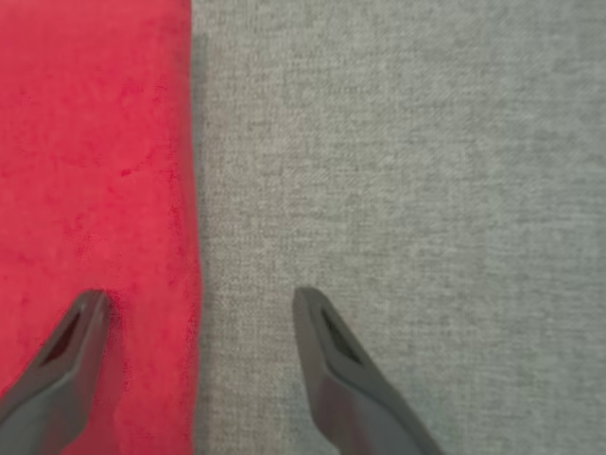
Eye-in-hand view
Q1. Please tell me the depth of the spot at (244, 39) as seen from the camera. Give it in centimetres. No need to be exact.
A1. It's 13 centimetres away.

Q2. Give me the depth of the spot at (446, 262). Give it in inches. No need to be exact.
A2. Its depth is about 5 inches.

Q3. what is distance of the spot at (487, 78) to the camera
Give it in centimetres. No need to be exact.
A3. Estimated at 13 centimetres.

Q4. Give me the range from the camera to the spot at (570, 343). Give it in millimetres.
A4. Its depth is about 116 millimetres.

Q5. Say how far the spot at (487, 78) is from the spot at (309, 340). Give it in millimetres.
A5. 77 millimetres

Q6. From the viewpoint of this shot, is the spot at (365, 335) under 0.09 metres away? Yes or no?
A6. No

